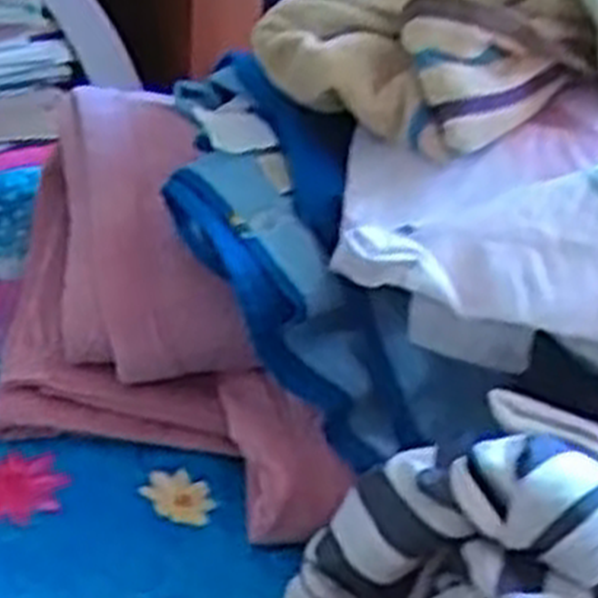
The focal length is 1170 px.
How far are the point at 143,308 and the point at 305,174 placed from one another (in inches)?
5.63

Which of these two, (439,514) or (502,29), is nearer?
(439,514)

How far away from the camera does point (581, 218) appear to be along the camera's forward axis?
0.643 m

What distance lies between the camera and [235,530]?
75.0 centimetres

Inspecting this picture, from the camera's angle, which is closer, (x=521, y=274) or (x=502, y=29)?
(x=521, y=274)

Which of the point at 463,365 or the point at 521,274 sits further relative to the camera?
the point at 463,365

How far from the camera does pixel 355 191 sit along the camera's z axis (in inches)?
28.61

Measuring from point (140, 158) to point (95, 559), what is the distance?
27.5 centimetres

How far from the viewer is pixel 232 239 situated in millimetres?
731

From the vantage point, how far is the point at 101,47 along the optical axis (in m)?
1.258

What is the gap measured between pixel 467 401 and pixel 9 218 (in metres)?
0.475

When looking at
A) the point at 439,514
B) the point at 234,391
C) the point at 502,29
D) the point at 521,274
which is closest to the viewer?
the point at 439,514

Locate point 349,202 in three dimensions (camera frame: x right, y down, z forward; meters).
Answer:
(0.030, -0.059, 0.720)

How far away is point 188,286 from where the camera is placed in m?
0.767

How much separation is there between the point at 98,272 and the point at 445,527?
0.335 meters

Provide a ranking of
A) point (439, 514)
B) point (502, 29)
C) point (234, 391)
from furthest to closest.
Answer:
point (234, 391) > point (502, 29) > point (439, 514)

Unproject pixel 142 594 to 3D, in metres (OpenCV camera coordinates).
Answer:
(-0.094, 0.177, 0.699)

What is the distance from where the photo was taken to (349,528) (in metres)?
0.609

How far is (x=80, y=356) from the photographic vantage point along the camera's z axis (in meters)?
0.805

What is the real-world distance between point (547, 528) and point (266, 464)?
0.234 metres

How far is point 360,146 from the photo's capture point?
753 millimetres

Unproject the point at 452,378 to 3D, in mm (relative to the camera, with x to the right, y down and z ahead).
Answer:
(92, 48, 712)

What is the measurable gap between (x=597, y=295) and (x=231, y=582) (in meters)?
0.276
